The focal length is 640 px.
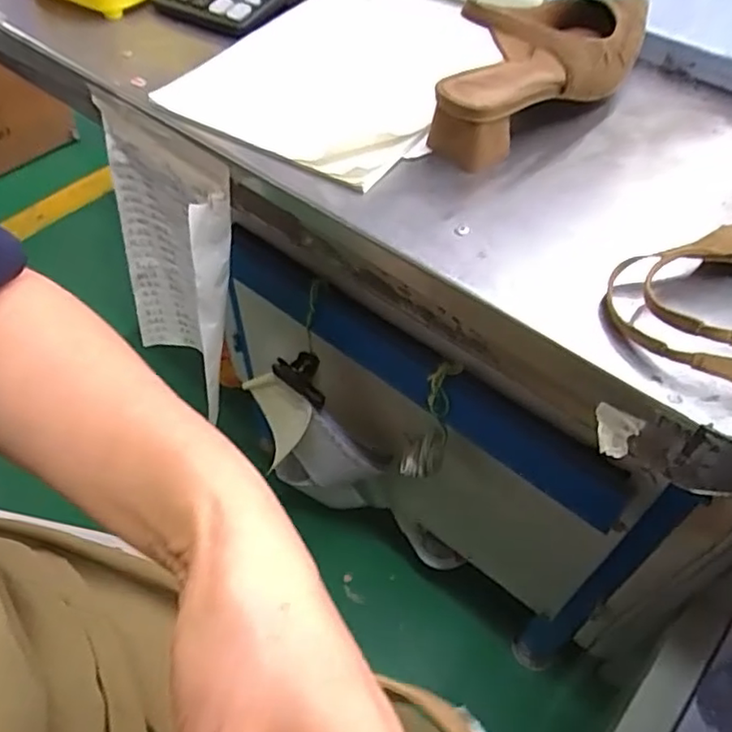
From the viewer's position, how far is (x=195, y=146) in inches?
20.06

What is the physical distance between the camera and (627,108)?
1.735ft

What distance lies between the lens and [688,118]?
1.735 feet

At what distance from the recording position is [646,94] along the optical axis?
0.544 m

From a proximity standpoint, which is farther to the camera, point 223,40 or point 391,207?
point 223,40

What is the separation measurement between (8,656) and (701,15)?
0.852 metres

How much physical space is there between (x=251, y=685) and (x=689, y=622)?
2.122ft

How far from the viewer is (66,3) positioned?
63.9 cm

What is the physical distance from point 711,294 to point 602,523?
9.54 inches

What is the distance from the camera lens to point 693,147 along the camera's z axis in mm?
505

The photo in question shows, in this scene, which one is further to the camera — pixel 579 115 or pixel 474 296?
pixel 579 115

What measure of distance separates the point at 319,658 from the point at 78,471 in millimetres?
118

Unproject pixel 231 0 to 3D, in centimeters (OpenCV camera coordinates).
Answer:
(-12.8, -34.6, 61.2)

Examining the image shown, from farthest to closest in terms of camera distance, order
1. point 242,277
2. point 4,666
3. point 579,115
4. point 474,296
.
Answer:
1. point 242,277
2. point 579,115
3. point 474,296
4. point 4,666

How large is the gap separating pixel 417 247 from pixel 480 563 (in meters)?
0.617

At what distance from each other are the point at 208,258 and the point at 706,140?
405 mm

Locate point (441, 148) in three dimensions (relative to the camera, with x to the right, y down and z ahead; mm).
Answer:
(55, -160, 478)

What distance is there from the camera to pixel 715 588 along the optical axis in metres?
0.655

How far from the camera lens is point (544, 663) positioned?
0.977 metres

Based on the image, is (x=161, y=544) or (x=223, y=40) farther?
(x=223, y=40)

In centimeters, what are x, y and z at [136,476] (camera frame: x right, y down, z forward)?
(-7.8, 3.8, 21.4)

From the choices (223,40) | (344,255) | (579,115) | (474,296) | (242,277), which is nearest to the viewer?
(474,296)

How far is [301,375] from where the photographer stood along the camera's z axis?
0.742 metres
